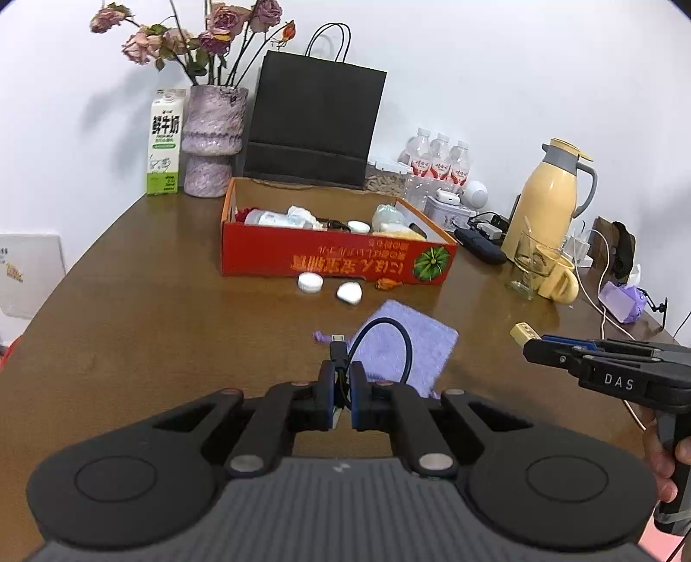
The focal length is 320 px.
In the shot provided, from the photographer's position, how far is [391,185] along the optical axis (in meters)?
0.699

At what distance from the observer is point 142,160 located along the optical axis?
2.072ft

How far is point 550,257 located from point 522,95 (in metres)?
0.552

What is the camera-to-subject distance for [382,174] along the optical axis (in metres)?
0.681

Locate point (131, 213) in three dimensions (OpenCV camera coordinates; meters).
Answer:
(-0.390, -0.140, 0.492)

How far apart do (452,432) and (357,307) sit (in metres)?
0.302

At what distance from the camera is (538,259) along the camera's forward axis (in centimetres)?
53.1

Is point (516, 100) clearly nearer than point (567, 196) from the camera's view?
No

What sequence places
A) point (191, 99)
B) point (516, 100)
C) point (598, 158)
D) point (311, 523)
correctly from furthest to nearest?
point (598, 158) → point (516, 100) → point (191, 99) → point (311, 523)

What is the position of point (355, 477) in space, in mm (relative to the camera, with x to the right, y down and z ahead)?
(2, 37, 55)

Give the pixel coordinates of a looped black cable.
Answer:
(380,342)

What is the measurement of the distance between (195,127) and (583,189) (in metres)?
1.265

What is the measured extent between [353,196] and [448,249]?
0.777ft

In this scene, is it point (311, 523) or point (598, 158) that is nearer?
point (311, 523)

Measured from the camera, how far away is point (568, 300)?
19.38 inches

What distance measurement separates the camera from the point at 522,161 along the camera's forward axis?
0.829 metres

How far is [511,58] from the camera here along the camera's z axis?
641 mm

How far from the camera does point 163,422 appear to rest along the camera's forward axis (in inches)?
2.80
